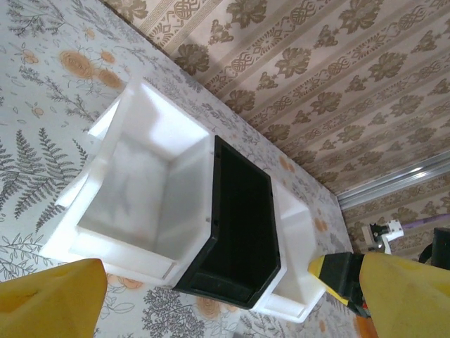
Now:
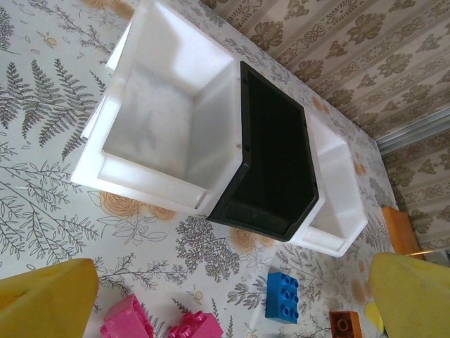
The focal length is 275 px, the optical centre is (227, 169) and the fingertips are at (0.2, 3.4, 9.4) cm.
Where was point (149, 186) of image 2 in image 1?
[119, 259]
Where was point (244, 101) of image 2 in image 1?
[216, 176]
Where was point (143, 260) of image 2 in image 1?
[108, 335]
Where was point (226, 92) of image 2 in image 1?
[200, 164]
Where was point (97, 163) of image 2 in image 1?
[71, 237]
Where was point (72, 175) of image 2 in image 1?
[44, 247]
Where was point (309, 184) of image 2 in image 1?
[272, 253]
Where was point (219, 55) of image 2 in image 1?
[195, 129]
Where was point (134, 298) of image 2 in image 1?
out of view
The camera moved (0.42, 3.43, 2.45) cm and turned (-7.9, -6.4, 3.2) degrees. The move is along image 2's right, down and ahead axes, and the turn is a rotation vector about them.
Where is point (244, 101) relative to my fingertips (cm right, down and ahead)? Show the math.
In image 1: (216, 176)
Lens distortion: small
Corrected for the turn = (216, 176) rotated by (7.9, 6.4, -3.2) degrees = (246, 138)
Parallax in y = 138 - 101 = 37 px
Pixels from centre = 138 - 169 = -31 px
Depth = (focal length * move down - pixels from centre * move ahead) / parallax = (275 * 3.43 - (-31) * 2.45) / 37 = (943.25 - (-75.95)) / 37 = 1019.2 / 37 = 27.5 cm
Right of the camera = (x - centre x) * depth / focal length = (244 - 227) * 27.5 / 275 = 1.7 cm
Down from the camera = (y - centre y) * depth / focal length = (101 - 169) * 27.5 / 275 = -6.8 cm
From the fingertips = (right, down, depth) - fingertips = (1.7, -6.8, 27.5) - (0.2, 3.4, 9.4) = (1.5, -10.2, 18.1) cm
Is that point where the fingertips would close? no
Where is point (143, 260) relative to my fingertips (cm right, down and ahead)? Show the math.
In image 1: (108, 335)
Lens distortion: small
Corrected for the turn = (108, 335) rotated by (7.9, 6.4, -3.2) degrees = (157, 287)
Parallax in y = 287 - 260 = 27 px
Pixels from centre = 287 - 169 = 118 px
Depth = (focal length * move down - pixels from centre * move ahead) / parallax = (275 * 3.43 - 118 * 2.45) / 27 = (943.25 - 289.1) / 27 = 654.15 / 27 = 24.2 cm
Right of the camera = (x - centre x) * depth / focal length = (143 - 227) * 24.2 / 275 = -7.4 cm
Down from the camera = (y - centre y) * depth / focal length = (260 - 169) * 24.2 / 275 = 8.0 cm
From the fingertips = (right, down, depth) - fingertips = (-7.4, 8.0, 24.2) - (0.2, 3.4, 9.4) = (-7.6, 4.6, 14.8) cm
Is that point where the fingertips would close? no
